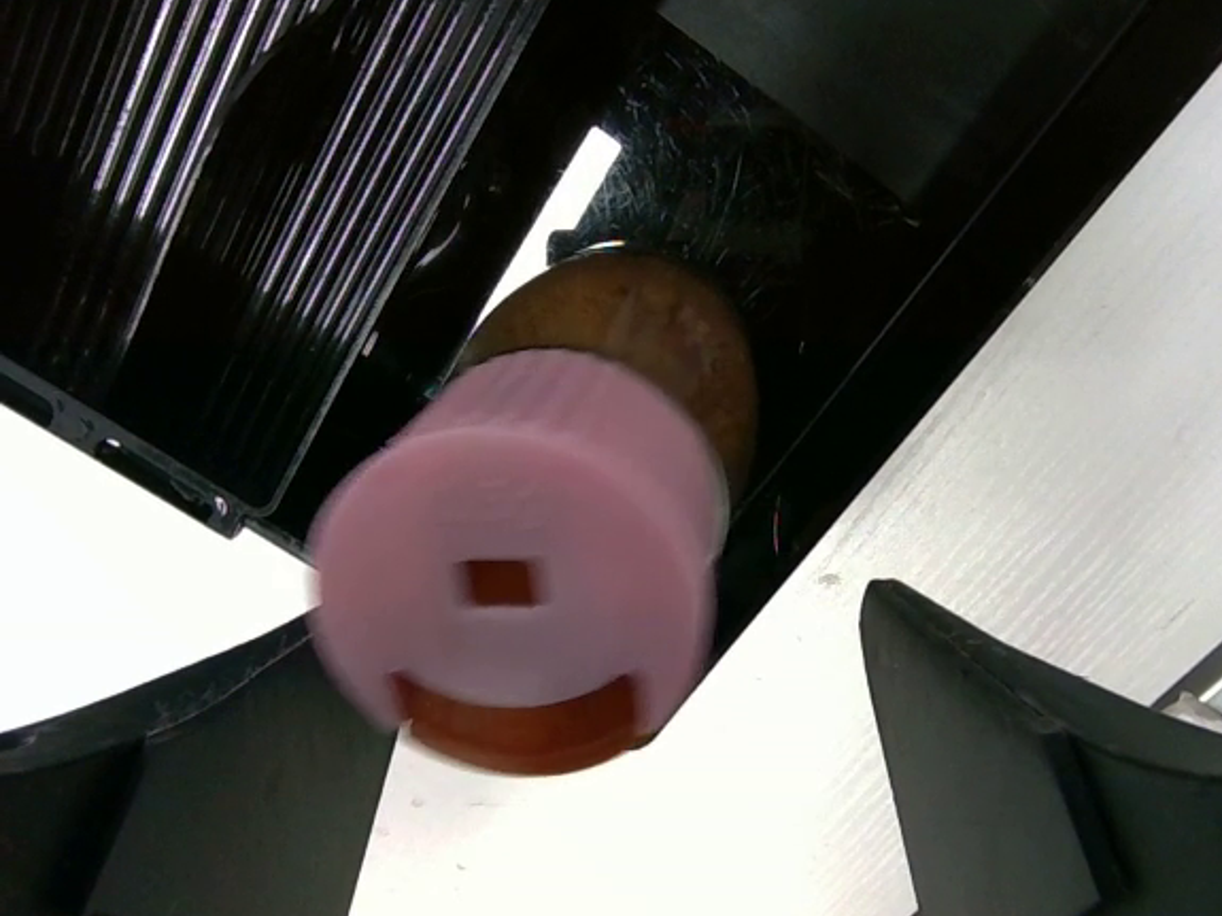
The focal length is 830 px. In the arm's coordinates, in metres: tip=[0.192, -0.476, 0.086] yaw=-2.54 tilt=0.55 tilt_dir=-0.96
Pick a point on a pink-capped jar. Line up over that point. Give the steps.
Pink-capped jar: at (511, 583)
Where the gripper would land: (641, 593)
Gap right in the image ≈ -0.012 m
Gap up in the image ≈ 0.027 m
Image right, in the arm's axes = (cos(yaw), sin(yaw)) = (cos(-2.54), sin(-2.54)) = (-0.824, -0.566)
Image up, in the arm's axes = (-sin(yaw), cos(yaw)) = (0.566, -0.824)
Move = gap right · image right + gap up · image up = -0.012 · (-0.824, -0.566) + 0.027 · (0.566, -0.824) = (0.025, -0.015) m
Target = tip + move = (0.192, -0.476) + (0.025, -0.015) = (0.217, -0.491) m
Length of the move = √(0.025² + (-0.015)²) = 0.029 m
Lined up already (within 0.02 m)? 0.029 ≥ 0.02, so no
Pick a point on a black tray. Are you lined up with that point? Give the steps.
Black tray: at (256, 232)
Where the gripper would land: (641, 593)
Gap right in the image ≈ -0.079 m
Gap up in the image ≈ 0.062 m
Image right, in the arm's axes = (cos(yaw), sin(yaw)) = (cos(-2.54), sin(-2.54)) = (-0.824, -0.566)
Image up, in the arm's axes = (-sin(yaw), cos(yaw)) = (0.566, -0.824)
Move = gap right · image right + gap up · image up = -0.079 · (-0.824, -0.566) + 0.062 · (0.566, -0.824) = (0.100, -0.006) m
Target = tip + move = (0.192, -0.476) + (0.100, -0.006) = (0.292, -0.482) m
Length of the move = √(0.100² + (-0.006)²) = 0.100 m
Lined up (within 0.02 m)? 0.100 ≥ 0.02, so no
